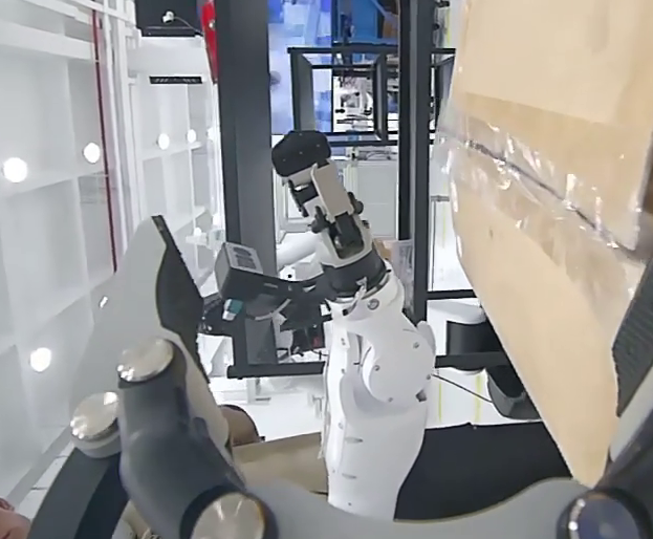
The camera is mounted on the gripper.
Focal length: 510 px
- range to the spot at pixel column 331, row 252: 467 mm
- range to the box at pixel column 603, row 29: 144 mm
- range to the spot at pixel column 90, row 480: 87 mm
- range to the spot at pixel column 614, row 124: 131 mm
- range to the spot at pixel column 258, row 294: 480 mm
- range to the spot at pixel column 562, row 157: 163 mm
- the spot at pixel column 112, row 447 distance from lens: 87 mm
